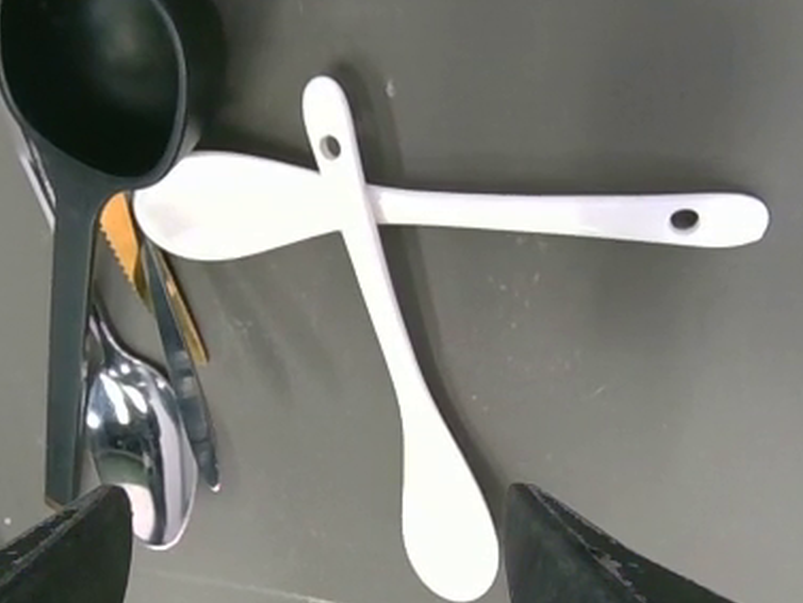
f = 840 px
### how long is the thing, the metal spoon near 135,429
Use meters. A rough figure will do. Digits only.
0.07

### Say the depth of the black plastic scoop spoon near 107,30. Use meters. A rough figure will do. Digits only.
0.17

